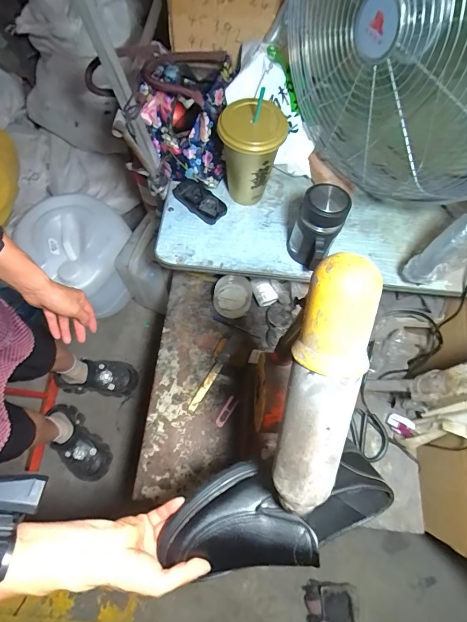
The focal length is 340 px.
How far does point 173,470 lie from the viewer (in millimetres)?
685

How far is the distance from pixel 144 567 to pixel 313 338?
29.7cm

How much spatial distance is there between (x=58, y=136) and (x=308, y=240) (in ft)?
3.702

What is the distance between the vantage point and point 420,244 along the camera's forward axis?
26.16 inches

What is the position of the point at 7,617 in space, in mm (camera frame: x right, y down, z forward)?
(-576, 783, 876)

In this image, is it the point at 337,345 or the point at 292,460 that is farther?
the point at 292,460

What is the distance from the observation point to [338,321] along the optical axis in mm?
264

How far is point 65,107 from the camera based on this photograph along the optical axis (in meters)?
1.090

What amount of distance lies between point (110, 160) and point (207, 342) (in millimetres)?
833

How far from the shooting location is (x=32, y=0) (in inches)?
37.03

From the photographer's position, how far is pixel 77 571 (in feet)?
1.083

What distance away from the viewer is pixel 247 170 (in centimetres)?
59.5

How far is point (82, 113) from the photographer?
109.6 cm

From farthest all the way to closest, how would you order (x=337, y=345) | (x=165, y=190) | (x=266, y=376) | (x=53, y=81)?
(x=53, y=81) > (x=165, y=190) > (x=266, y=376) > (x=337, y=345)

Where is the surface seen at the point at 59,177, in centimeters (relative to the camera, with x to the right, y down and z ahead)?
(-65.2, -50.0, 126.3)

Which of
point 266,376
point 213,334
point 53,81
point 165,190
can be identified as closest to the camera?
point 266,376

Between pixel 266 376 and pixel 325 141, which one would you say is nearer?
pixel 266 376

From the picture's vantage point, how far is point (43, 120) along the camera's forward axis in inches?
46.48

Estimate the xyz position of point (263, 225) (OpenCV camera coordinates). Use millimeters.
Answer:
(60, -173, 686)

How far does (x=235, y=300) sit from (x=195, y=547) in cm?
53.1

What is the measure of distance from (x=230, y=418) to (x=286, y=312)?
0.880 ft

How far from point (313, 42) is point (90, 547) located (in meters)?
0.802
